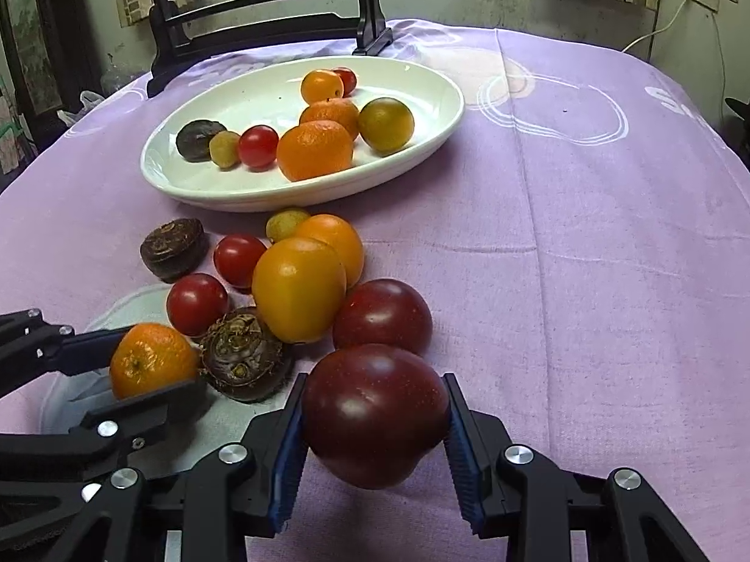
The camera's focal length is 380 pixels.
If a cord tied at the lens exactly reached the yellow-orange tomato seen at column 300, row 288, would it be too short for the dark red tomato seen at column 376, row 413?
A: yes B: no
B
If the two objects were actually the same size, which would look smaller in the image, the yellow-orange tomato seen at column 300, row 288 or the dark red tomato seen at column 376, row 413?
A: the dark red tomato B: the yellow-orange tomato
B
